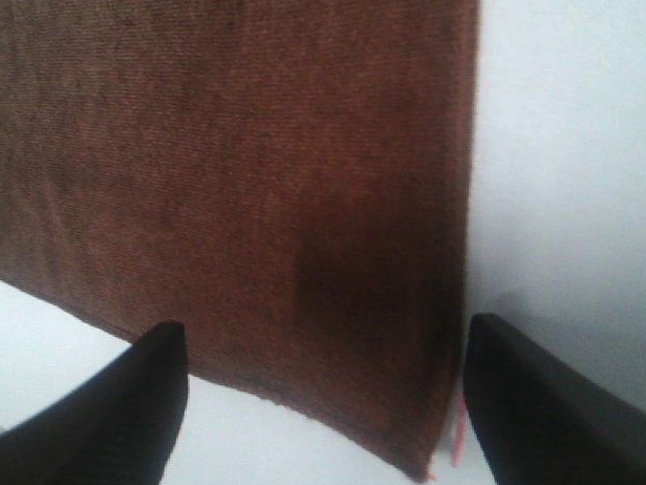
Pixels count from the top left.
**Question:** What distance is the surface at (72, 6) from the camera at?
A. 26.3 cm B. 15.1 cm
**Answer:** B. 15.1 cm

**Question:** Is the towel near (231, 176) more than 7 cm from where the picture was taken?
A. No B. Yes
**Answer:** B. Yes

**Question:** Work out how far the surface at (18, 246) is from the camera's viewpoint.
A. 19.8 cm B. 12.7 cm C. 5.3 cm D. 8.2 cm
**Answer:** A. 19.8 cm

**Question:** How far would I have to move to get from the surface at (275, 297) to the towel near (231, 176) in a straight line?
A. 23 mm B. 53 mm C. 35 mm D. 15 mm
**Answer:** C. 35 mm

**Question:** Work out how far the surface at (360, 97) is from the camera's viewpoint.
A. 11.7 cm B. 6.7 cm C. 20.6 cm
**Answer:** A. 11.7 cm

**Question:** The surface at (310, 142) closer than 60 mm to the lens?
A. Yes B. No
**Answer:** B. No

